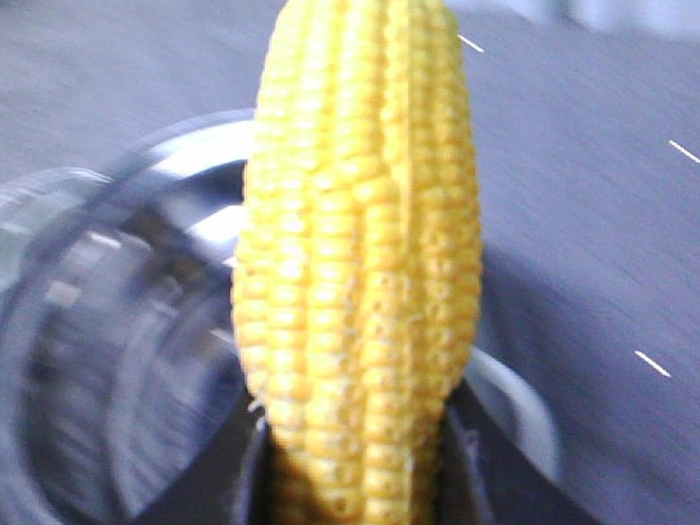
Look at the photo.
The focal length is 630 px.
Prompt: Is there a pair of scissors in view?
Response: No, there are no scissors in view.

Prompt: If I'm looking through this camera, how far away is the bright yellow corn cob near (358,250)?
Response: Around 8.8 cm.

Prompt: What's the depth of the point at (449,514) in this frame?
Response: I'd estimate 7.4 cm.

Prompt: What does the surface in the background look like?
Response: It is a dark, bluish-grey surface that appears blurred.

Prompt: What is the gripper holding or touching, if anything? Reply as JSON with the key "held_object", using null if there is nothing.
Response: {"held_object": "corn cob"}

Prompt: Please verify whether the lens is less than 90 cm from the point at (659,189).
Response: yes

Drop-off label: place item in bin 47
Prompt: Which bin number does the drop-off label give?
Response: Bin 47

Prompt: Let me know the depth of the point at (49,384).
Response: The camera is 33.4 cm from the point at (49,384).

